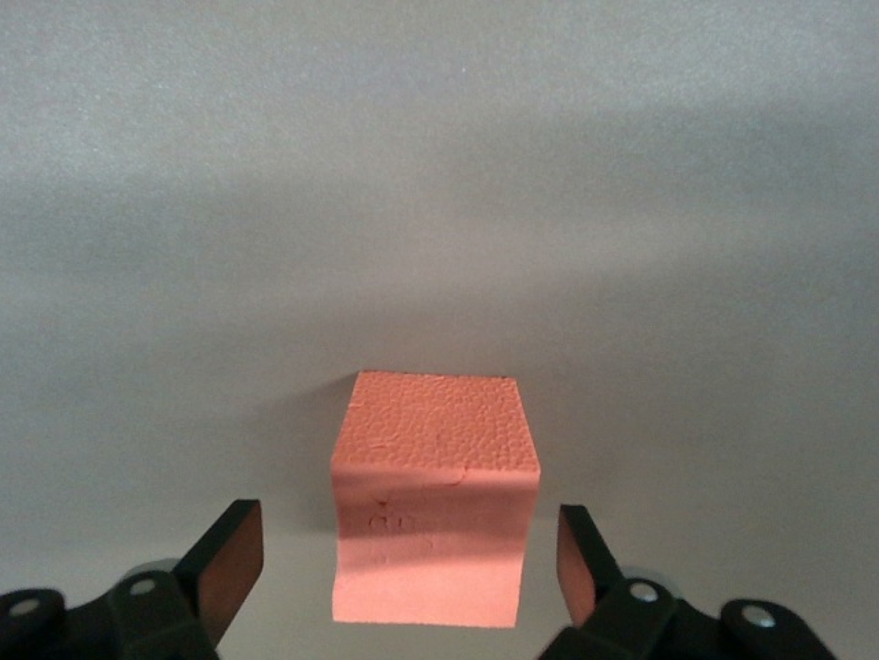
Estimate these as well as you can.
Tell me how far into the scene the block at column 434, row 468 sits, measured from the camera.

14.7 centimetres

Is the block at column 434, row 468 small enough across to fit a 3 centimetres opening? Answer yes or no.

no

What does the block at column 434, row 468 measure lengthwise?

8.0 centimetres

